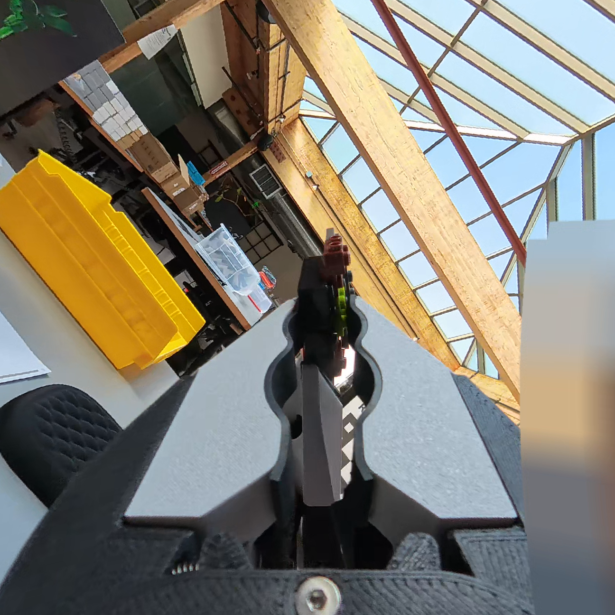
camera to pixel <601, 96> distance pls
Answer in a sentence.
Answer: In this image, the depth of pixel <601, 96> is roughly 497.8 centimetres.
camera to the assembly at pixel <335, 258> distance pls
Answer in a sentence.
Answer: In this image, the depth of the assembly at pixel <335, 258> is roughly 13.7 centimetres.
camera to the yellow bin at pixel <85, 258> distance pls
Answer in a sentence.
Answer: In this image, the depth of the yellow bin at pixel <85, 258> is roughly 52.7 centimetres.
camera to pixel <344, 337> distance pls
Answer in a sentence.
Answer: In this image, the depth of pixel <344, 337> is roughly 13.6 centimetres.
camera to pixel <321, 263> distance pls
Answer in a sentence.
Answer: In this image, the depth of pixel <321, 263> is roughly 14.1 centimetres.
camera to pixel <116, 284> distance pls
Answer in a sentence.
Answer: In this image, the depth of pixel <116, 284> is roughly 52.8 centimetres.
